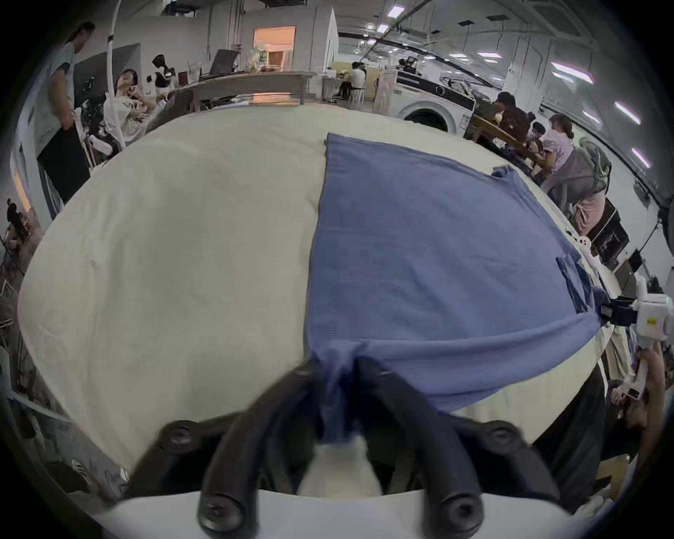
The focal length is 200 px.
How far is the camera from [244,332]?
122mm

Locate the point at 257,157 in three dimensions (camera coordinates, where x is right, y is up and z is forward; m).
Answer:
(-0.124, 0.176, 0.263)

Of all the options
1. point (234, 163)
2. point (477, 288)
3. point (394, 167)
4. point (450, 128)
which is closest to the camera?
point (477, 288)

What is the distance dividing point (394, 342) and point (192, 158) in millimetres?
405

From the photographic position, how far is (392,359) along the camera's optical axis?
0.139m

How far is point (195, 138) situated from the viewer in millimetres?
327

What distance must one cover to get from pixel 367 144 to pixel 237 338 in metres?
0.370

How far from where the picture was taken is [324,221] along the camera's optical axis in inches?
7.71

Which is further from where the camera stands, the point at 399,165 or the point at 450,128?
the point at 450,128

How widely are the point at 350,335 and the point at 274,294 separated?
64 mm

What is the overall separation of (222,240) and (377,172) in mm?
229

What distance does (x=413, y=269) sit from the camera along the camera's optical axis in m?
0.186

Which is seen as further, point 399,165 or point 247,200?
point 399,165

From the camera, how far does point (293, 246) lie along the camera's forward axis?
0.168 metres

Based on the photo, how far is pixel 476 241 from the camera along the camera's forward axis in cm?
22.8

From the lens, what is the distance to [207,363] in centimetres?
10.5

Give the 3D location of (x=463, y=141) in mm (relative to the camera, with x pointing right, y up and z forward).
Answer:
(620, 633, 723)

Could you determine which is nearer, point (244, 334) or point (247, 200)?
point (244, 334)

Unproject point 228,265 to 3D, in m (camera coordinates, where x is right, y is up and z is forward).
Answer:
(-0.087, 0.004, 0.146)

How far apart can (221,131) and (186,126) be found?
0.282 m

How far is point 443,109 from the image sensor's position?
0.901 meters

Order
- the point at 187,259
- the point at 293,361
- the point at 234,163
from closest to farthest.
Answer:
the point at 293,361 → the point at 187,259 → the point at 234,163

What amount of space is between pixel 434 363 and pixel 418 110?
1438 millimetres
